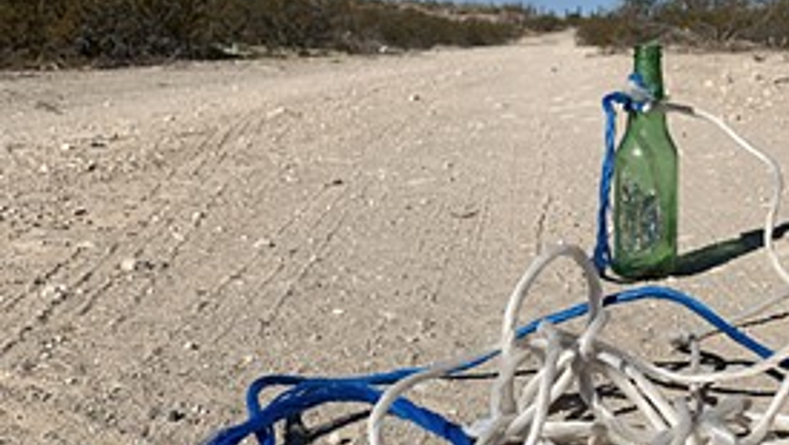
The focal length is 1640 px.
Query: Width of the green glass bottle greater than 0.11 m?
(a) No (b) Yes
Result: (a)
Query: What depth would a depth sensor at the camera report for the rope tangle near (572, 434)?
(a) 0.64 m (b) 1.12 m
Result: (b)
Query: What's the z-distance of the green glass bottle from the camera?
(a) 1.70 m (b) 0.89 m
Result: (a)
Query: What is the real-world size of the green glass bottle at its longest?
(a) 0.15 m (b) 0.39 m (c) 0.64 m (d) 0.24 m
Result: (d)
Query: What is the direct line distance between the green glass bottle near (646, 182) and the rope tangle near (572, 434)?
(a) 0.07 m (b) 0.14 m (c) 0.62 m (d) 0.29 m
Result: (c)
